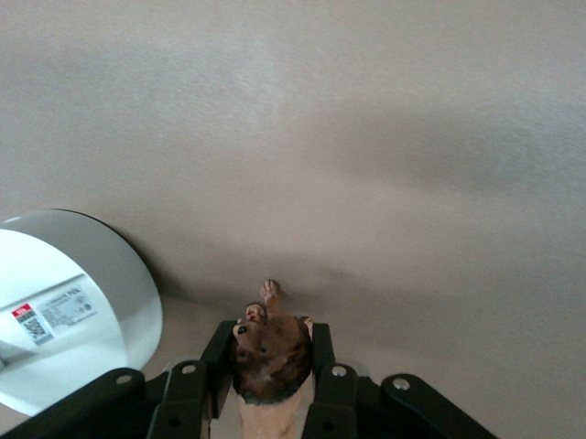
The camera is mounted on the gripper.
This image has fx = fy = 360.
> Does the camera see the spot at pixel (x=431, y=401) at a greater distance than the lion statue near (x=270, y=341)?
no
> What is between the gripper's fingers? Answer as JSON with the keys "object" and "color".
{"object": "animal figurine", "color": "brown and tan"}
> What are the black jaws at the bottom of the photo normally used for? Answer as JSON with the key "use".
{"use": "grasping and holding objects"}
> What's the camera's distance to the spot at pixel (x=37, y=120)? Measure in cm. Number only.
18.9
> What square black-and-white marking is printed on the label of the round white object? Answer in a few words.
A QR code
